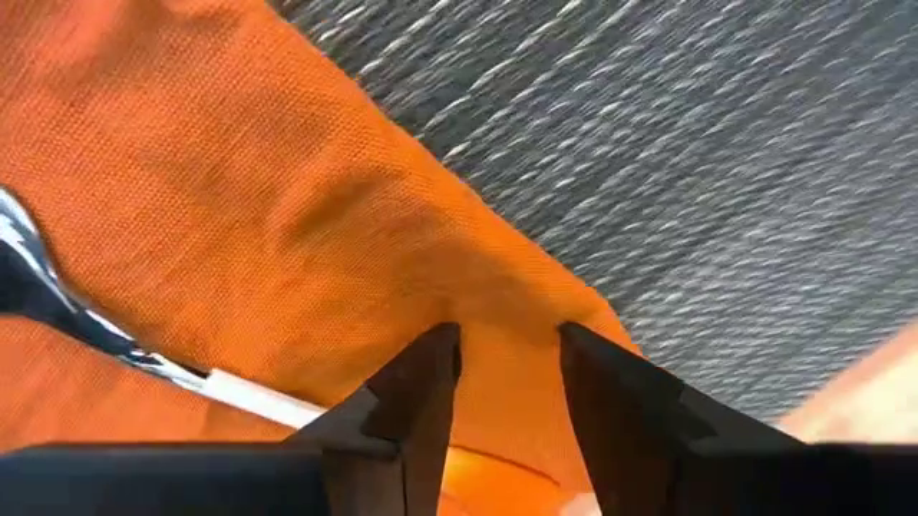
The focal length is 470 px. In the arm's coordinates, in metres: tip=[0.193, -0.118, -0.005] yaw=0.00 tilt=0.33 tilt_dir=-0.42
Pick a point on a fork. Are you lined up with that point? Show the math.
Fork: at (86, 333)
Where the gripper would land: (504, 342)
Error right in the image ~ -0.084 m
Error up in the image ~ 0.013 m
Image right, in the arm's axes = (cos(yaw), sin(yaw)) = (cos(0.00), sin(0.00)) = (1.000, 0.000)
Image up, in the arm's axes = (-sin(yaw), cos(yaw)) = (0.000, 1.000)
Move = error right * image right + error up * image up = -0.084 * (1.000, 0.000) + 0.013 * (0.000, 1.000) = (-0.084, 0.013) m
Goal = tip + move = (0.193, -0.118) + (-0.084, 0.013) = (0.109, -0.105) m
Distance to move = sqrt((-0.084)**2 + 0.013**2) = 0.085 m
Lined up (within 0.02 m)? 0.085 >= 0.02, so no
